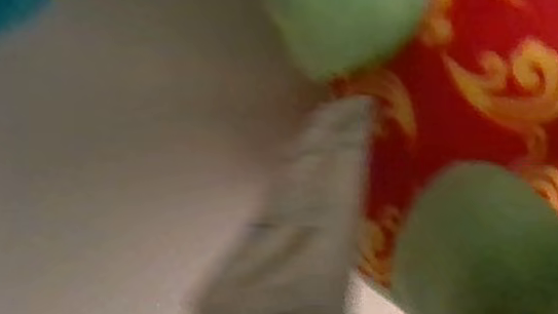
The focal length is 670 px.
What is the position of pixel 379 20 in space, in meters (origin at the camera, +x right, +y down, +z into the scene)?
(0.025, -0.034, 0.162)

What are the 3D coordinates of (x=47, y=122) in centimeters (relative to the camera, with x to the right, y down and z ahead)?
(-6.1, -1.0, 19.9)

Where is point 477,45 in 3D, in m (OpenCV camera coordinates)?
(0.047, -0.027, 0.153)

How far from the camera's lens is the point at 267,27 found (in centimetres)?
22.1

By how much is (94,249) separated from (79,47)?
0.057 meters

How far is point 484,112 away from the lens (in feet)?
0.501

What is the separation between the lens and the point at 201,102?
21.4 centimetres

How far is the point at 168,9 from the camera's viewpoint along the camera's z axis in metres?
0.213

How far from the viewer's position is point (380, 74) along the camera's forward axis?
0.170 metres

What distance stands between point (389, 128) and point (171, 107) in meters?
0.074

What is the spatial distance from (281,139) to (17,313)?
0.086 meters

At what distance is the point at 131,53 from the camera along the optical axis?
20.9 cm

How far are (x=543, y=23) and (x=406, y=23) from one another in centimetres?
3.3

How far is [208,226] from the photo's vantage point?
21.0 centimetres

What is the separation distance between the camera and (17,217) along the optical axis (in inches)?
7.67

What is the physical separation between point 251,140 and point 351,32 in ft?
0.209

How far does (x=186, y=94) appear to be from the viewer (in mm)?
212

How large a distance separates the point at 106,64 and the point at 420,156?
0.098 metres
